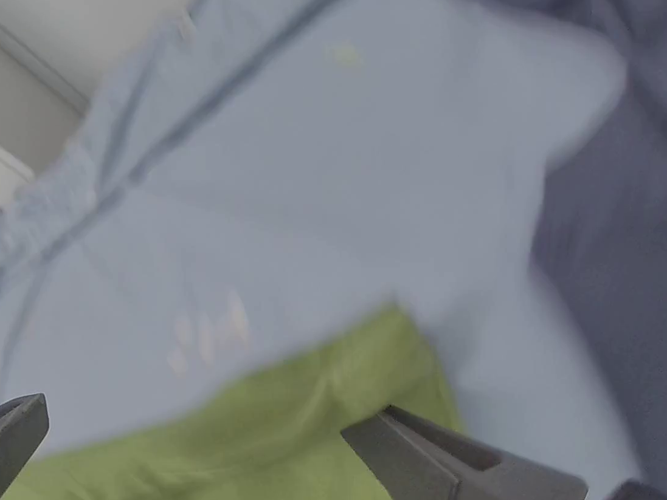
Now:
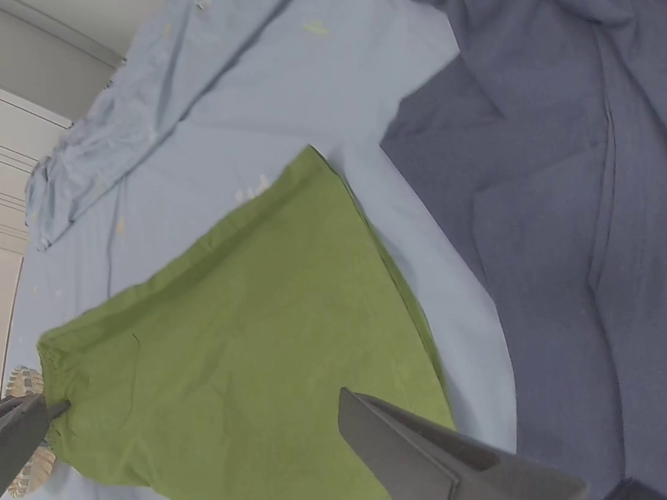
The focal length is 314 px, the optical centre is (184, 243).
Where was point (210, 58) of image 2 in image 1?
[181, 97]
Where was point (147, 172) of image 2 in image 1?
[76, 248]
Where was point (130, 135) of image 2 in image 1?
[68, 194]
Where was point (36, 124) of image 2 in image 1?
out of view
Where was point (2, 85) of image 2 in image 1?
out of view
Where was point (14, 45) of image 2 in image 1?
out of view
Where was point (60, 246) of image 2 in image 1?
out of view
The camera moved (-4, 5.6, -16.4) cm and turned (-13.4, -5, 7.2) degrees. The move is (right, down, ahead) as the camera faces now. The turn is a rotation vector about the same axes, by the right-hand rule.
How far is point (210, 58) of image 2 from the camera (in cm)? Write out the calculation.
Match in image 1: (181, 97)
Lens distortion: too large to triangulate
Estimated depth ≈ 44.0 cm
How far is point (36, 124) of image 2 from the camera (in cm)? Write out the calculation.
Match in image 1: out of view, so can't triangulate
Estimated depth ≈ 120.9 cm
